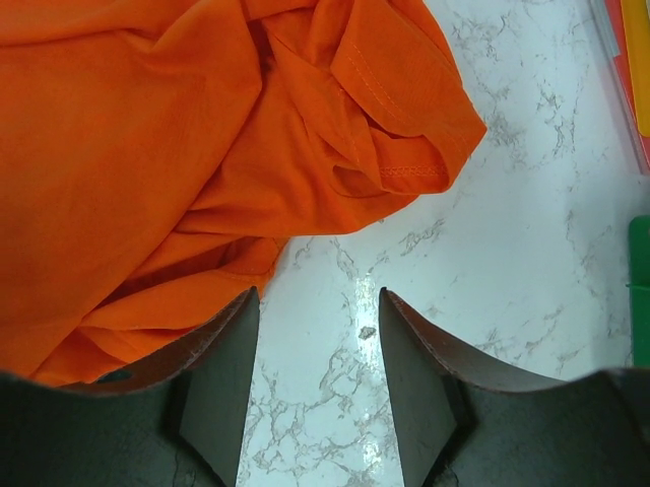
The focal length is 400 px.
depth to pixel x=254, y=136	258 millimeters
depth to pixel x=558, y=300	291 millimeters
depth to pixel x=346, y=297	286 millimeters
